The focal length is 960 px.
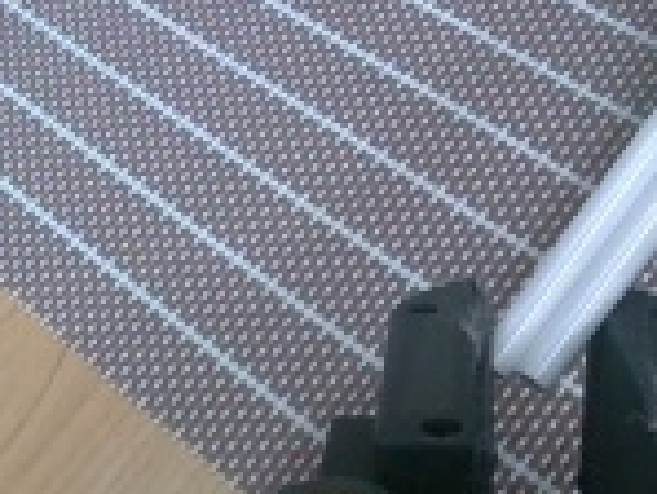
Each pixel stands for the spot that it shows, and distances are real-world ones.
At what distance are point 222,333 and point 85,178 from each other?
0.126 ft

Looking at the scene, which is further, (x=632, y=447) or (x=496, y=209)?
(x=496, y=209)

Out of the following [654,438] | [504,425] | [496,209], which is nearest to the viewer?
[654,438]

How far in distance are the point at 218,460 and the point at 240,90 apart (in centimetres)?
6.1

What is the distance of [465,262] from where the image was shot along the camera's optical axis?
0.135 meters

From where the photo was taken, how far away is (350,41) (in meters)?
0.158

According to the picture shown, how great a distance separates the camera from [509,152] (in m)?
0.141

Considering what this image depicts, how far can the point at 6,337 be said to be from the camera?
0.152 m

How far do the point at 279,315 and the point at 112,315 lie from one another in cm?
2.6

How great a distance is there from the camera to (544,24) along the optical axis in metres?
0.149

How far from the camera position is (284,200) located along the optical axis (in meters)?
0.148

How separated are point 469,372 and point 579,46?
0.078 metres

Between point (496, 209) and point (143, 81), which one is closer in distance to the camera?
point (496, 209)

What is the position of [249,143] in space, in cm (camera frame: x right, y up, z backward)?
(-1.2, 1.6, -15.5)

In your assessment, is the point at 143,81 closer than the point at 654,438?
No

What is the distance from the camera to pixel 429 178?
0.467ft

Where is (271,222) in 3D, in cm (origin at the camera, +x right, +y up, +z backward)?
(-0.8, 0.3, -14.7)

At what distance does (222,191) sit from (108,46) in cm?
3.9

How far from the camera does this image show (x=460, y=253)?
0.136 meters

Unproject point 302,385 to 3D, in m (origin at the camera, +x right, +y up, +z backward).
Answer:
(-0.003, -0.019, -0.134)

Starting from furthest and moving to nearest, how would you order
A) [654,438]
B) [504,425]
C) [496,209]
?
[496,209]
[504,425]
[654,438]

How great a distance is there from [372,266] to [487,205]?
1.9 centimetres

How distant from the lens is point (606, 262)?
9.6 cm
